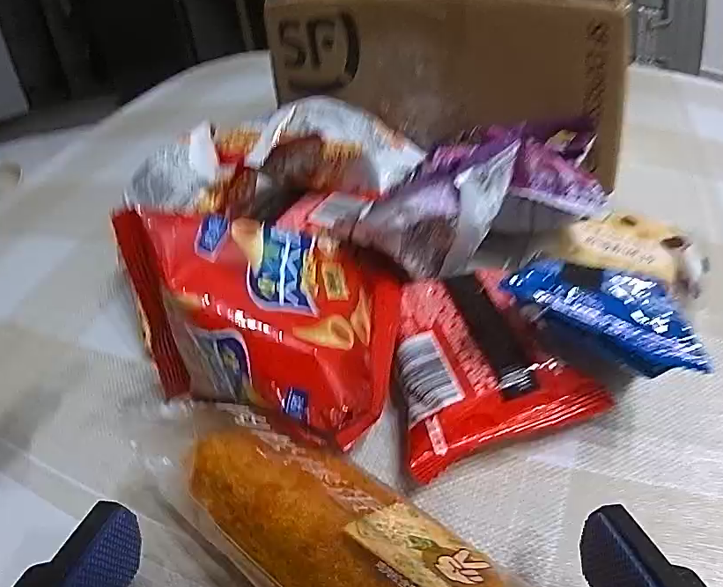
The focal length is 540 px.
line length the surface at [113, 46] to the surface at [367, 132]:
256.4 cm
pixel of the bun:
[345, 556]
